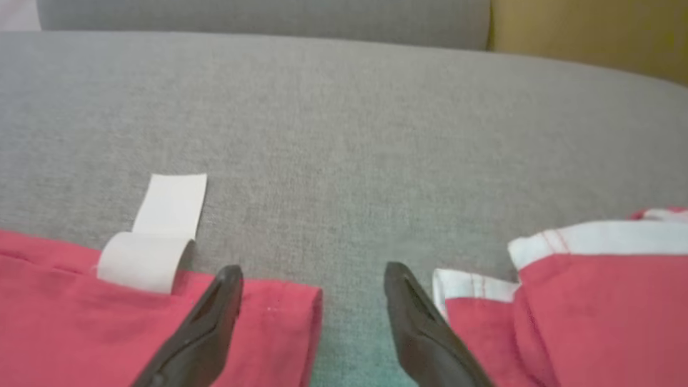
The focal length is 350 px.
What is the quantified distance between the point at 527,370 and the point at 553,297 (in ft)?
0.08

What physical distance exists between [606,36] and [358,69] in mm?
293

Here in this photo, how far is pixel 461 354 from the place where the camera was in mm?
72

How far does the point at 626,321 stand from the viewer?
10.8 cm

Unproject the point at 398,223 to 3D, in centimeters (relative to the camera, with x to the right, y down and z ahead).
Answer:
(2.3, 1.3, 15.4)

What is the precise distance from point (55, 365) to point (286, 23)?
40.3 centimetres

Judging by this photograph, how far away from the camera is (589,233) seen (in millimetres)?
130

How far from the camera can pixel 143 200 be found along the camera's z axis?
0.14 meters

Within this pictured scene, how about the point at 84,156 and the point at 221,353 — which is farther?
the point at 84,156

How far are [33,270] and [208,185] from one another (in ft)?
0.24

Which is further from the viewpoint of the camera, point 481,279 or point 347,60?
point 347,60

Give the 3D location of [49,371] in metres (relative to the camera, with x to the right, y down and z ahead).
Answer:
(-0.095, 0.056, 0.096)

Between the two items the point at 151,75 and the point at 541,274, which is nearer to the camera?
the point at 541,274

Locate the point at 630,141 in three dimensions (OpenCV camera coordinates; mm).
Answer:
(165, -30, 222)

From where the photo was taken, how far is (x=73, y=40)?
0.23m

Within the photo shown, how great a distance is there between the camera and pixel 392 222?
0.15 meters

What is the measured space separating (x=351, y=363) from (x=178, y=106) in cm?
16.0

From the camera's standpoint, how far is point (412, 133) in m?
0.20

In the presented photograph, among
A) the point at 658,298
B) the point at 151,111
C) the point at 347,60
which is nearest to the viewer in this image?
the point at 658,298

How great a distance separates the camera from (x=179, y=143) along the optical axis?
17.1cm

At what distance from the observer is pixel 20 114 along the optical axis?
0.575ft

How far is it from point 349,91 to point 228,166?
92mm

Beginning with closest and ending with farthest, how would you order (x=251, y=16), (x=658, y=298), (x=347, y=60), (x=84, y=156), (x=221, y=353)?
(x=221, y=353)
(x=658, y=298)
(x=84, y=156)
(x=347, y=60)
(x=251, y=16)
